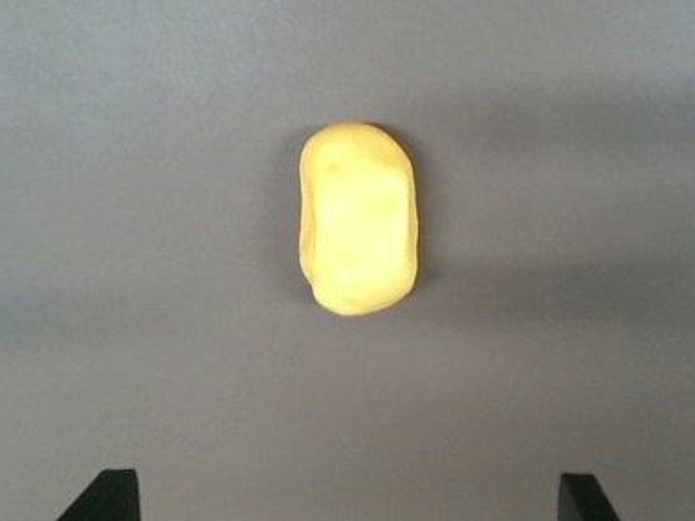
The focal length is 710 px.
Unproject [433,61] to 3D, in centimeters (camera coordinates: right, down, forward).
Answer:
(4.2, -9.6, 33.9)

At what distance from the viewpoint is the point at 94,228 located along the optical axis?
36.9 centimetres

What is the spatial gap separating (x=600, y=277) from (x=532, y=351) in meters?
0.052

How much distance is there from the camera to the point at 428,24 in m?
0.335

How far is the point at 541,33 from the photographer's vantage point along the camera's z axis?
1.089 feet

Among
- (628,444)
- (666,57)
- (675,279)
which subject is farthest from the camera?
(628,444)

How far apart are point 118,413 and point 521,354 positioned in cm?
21.9

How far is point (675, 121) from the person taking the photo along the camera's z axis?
337 millimetres

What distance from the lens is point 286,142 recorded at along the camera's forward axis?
0.353m

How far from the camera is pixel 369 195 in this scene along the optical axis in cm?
30.5

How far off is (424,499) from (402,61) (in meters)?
0.236

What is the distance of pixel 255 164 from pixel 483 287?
0.131 meters

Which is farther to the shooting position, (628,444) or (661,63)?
(628,444)

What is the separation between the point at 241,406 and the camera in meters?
0.388

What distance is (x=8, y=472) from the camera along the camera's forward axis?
0.407 meters

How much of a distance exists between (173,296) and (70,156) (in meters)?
0.086

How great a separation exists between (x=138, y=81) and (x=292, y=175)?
0.087 meters

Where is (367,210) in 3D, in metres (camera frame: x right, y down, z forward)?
(0.009, -0.022, 0.306)

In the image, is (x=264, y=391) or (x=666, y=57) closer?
(x=666, y=57)

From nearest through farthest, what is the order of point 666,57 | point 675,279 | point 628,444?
1. point 666,57
2. point 675,279
3. point 628,444

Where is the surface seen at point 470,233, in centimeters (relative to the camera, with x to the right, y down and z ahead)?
(6.2, -1.3, 35.7)

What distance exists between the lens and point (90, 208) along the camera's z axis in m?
0.367

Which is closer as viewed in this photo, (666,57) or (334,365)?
(666,57)
